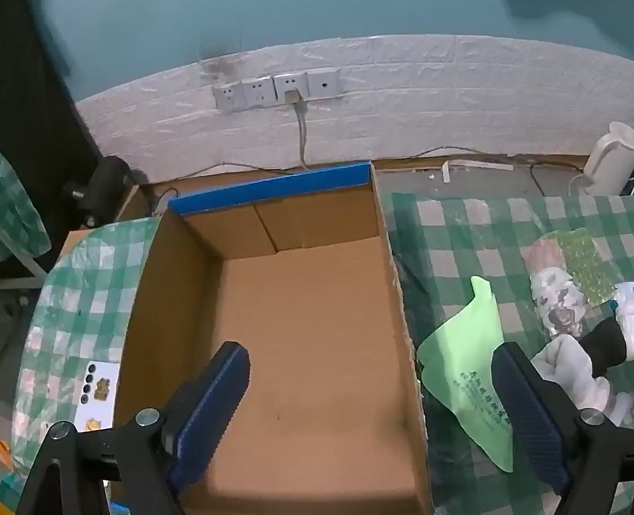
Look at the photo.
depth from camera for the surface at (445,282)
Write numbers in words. thirty-four centimetres
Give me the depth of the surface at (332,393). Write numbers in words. thirty-one centimetres
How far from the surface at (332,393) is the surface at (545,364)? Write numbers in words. twenty centimetres
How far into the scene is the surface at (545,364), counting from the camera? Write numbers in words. twenty-five centimetres
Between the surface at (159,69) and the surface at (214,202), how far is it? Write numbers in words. sixty-eight centimetres
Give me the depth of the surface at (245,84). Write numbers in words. eighty centimetres
